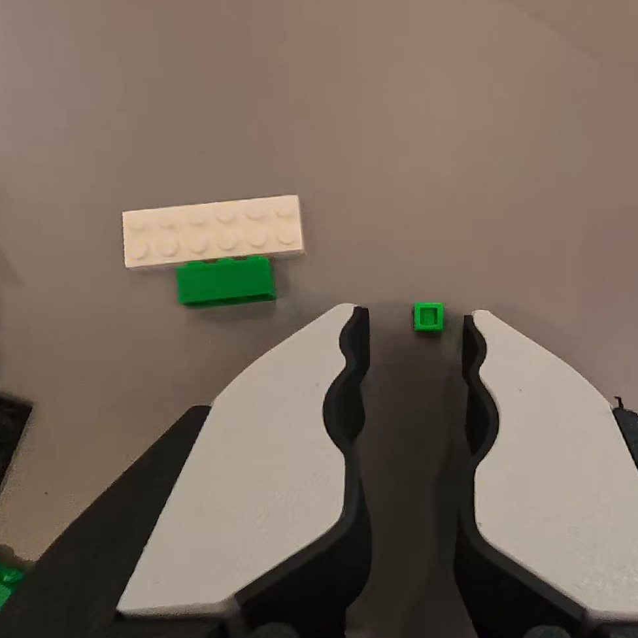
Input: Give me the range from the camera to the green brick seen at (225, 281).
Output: around 6 in
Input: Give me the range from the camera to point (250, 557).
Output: around 3 in
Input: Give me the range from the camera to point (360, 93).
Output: around 6 in
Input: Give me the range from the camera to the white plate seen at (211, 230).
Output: around 6 in
